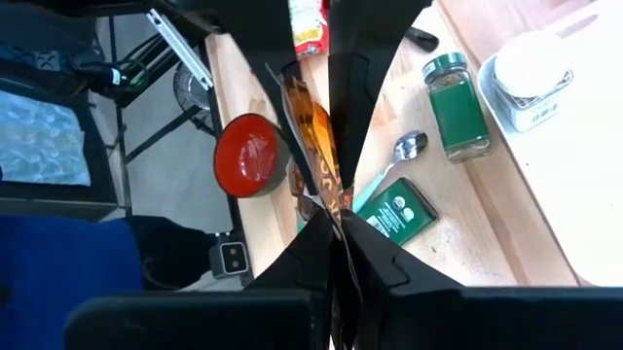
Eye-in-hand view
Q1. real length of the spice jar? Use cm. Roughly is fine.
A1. approximately 11 cm

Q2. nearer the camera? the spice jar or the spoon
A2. the spice jar

